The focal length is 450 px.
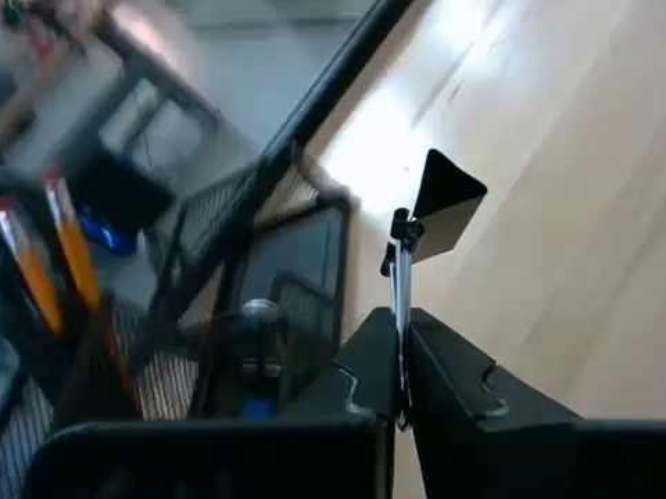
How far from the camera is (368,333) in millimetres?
88

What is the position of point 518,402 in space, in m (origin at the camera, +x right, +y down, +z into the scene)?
(0.026, 0.021, 0.060)

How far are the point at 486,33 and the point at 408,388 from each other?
0.968 feet

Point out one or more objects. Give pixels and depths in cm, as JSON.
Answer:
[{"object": "black binder clip", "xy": [444, 208], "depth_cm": 11.5}]

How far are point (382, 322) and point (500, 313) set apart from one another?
0.389 feet

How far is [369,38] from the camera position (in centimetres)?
38.8

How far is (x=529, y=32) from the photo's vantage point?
280 mm

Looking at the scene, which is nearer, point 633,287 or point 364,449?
point 364,449

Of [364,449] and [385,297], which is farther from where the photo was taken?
[385,297]

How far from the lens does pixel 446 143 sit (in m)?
0.274

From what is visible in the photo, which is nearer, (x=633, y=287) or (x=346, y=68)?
(x=633, y=287)

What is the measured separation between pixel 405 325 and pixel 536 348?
11.1cm

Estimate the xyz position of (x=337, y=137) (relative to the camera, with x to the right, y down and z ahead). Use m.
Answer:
(0.005, -0.087, 0.354)

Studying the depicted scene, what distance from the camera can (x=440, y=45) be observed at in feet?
1.094

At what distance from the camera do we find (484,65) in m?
0.289

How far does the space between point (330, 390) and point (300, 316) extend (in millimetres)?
203

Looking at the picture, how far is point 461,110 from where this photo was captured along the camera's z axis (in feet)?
0.919

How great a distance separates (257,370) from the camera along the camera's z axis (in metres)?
0.265
